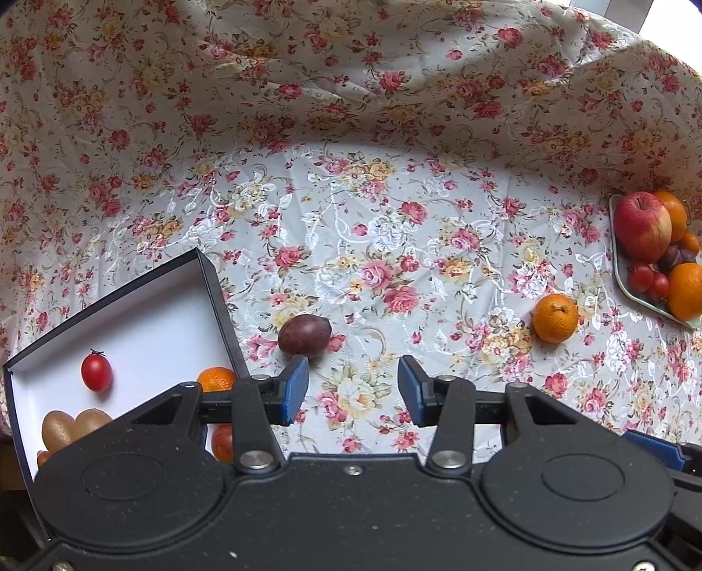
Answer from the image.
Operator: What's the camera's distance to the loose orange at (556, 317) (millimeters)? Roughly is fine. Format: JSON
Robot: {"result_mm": 231}
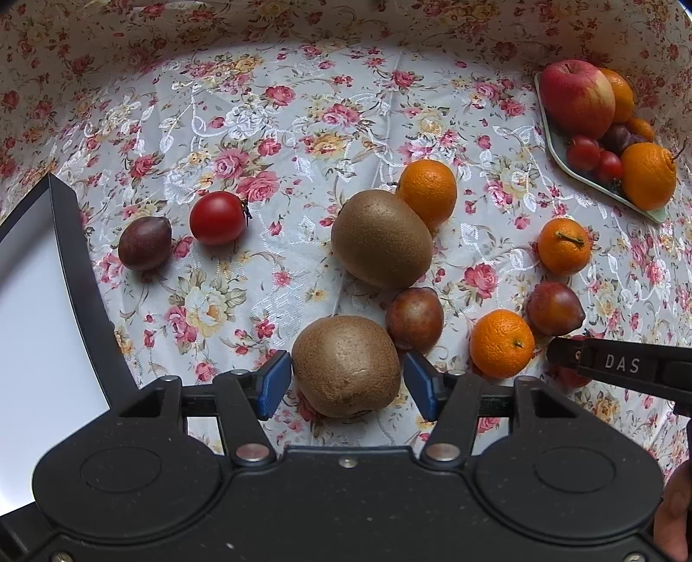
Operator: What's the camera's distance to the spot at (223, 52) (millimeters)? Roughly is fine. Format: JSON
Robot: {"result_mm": 240}
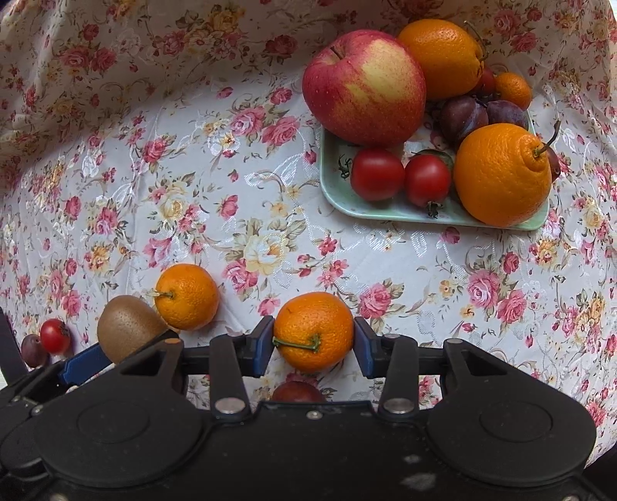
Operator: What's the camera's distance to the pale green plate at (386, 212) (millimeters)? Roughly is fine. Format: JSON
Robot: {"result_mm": 181}
